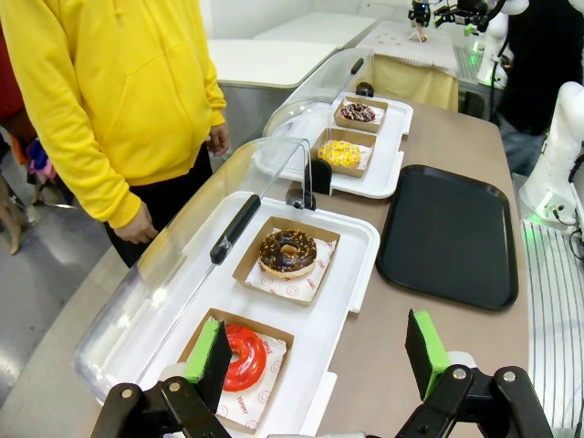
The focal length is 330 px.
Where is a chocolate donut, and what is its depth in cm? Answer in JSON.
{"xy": [286, 251], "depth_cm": 52.9}
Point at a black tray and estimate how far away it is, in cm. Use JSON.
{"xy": [447, 248], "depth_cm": 55.9}
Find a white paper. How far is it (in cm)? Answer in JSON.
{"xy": [301, 289], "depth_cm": 50.4}
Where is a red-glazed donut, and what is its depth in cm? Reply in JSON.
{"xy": [244, 371], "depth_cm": 38.4}
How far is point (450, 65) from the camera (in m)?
1.190
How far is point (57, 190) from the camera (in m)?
1.942
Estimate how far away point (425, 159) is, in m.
0.757
